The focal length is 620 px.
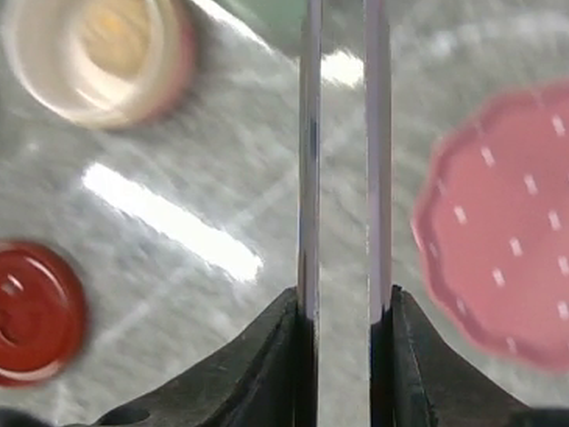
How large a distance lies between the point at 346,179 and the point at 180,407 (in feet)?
1.223

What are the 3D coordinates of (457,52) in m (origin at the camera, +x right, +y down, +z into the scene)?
(0.121, -0.113, 0.418)

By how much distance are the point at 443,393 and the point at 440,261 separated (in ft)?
1.154

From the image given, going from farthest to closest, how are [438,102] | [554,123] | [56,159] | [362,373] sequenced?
[56,159] → [362,373] → [438,102] → [554,123]

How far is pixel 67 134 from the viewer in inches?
19.65

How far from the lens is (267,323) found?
4.71 inches

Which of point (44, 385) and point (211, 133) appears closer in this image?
point (211, 133)

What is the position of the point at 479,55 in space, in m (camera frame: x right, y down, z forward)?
(0.135, -0.110, 0.414)

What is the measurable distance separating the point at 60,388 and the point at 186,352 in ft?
0.377

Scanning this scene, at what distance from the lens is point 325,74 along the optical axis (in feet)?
1.450

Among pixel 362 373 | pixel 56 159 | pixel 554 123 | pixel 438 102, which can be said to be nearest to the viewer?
pixel 554 123

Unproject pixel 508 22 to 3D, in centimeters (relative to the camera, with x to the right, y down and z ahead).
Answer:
(15.4, -13.2, 40.7)

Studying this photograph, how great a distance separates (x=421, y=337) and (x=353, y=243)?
34.2 cm

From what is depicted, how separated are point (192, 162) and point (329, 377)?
19.2cm

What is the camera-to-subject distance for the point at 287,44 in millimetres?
448

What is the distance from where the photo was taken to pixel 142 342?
498 mm

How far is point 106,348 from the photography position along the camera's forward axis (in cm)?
50.6

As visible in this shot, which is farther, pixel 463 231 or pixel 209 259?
pixel 209 259

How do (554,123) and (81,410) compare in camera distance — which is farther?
(81,410)

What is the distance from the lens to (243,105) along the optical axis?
1.511 feet

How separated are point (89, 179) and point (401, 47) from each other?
258mm

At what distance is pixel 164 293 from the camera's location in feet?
1.606

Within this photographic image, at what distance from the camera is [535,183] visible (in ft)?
1.321
